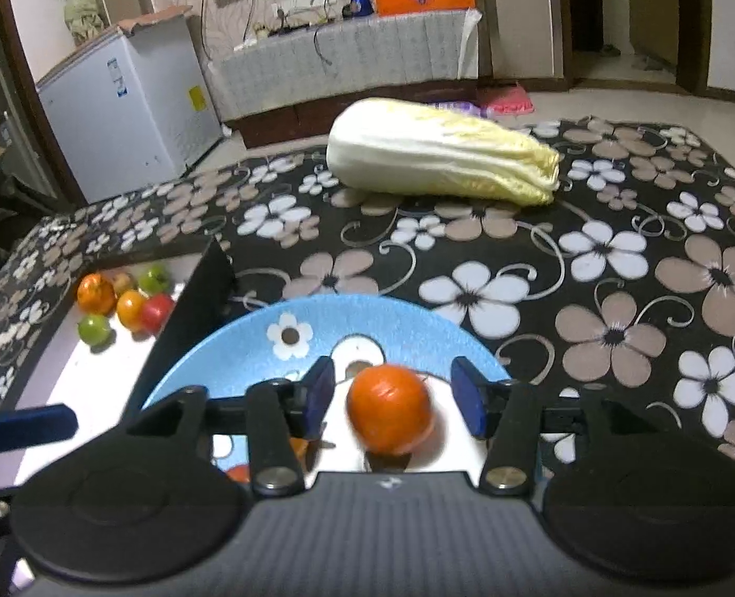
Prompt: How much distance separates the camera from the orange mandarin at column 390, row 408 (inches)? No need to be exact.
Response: Around 5 in

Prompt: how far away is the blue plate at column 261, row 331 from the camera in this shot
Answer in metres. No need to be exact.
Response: Around 0.23 m

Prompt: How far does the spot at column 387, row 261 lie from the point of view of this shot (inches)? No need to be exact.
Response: Around 11 in

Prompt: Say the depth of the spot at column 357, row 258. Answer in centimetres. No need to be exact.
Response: Around 30 cm

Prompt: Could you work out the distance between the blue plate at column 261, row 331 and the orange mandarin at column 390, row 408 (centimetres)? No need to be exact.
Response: Around 12 cm

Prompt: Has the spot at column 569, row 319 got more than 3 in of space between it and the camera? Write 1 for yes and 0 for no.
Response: 1

